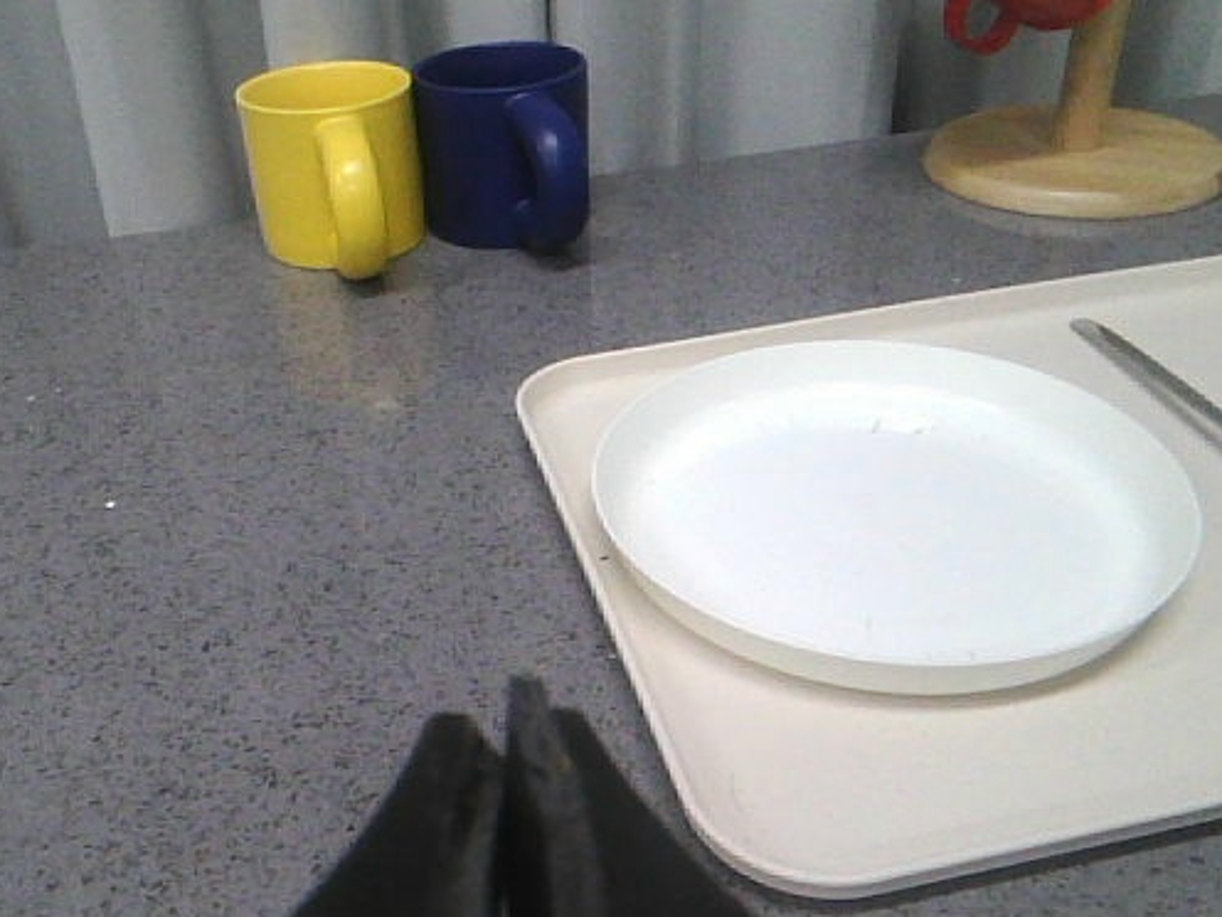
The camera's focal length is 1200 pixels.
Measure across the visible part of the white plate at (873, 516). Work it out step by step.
True size ≈ 18.3 cm
Edge pixels: (593, 484), (1195, 551)
Size in the image = √((1195 − 593)² + (551 − 484)²) = 606 px
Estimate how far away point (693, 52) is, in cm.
70.5
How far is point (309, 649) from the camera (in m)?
0.375
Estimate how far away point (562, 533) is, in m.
0.418
